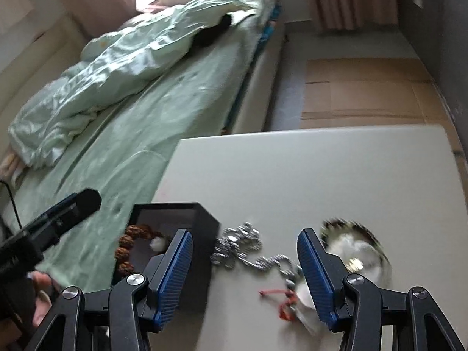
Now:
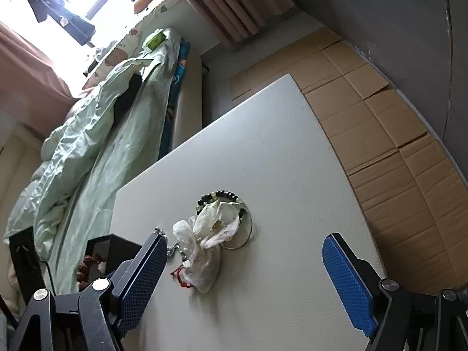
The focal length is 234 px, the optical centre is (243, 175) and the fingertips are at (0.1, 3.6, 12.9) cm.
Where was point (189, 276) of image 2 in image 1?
[305, 314]
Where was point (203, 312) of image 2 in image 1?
out of view
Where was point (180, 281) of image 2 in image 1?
[281, 310]
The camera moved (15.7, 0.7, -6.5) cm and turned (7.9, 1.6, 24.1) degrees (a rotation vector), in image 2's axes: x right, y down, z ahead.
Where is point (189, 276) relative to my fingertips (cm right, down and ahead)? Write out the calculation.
In image 1: (305, 314)
Lens distortion: too large to triangulate
Estimated depth ≈ 22.1 cm
Right of the camera ≈ -5.6 cm
Down from the camera ≈ 10.5 cm
Offset = (right, down, depth) - fingertips = (-5.6, 10.5, 22.1) - (0.1, 3.6, 12.9) = (-5.7, 6.9, 9.2) cm
Would closing now pinch that exact spot? no
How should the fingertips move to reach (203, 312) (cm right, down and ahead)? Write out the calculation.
In image 1: out of view, so can't triangulate
Estimated depth ≈ 21.3 cm
Right of the camera ≈ -4.2 cm
Down from the camera ≈ 14.5 cm
Offset = (right, down, depth) - fingertips = (-4.2, 14.5, 21.3) - (0.1, 3.6, 12.9) = (-4.3, 10.9, 8.4) cm
Would closing now pinch that exact spot? no
